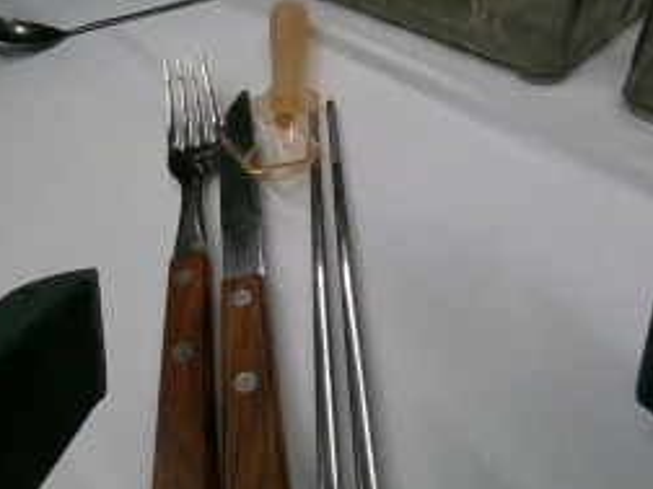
* **distance from camera to the spoon at (24,29):** 0.303 metres
* **larger camera distance the wooden-handled fork at (187,257) or the spot at pixel (84,81):** the spot at pixel (84,81)
* **farthest of the wooden-handled knife at (244,324) and the spot at pixel (459,84):** the spot at pixel (459,84)
* **camera-nearest of the spot at pixel (444,34) and the spot at pixel (589,366):** the spot at pixel (589,366)
* **distance from camera to the spot at pixel (483,65):** 0.231 metres
* **distance between the wooden-handled knife at (244,324) and the spot at pixel (418,265):** 0.055 metres
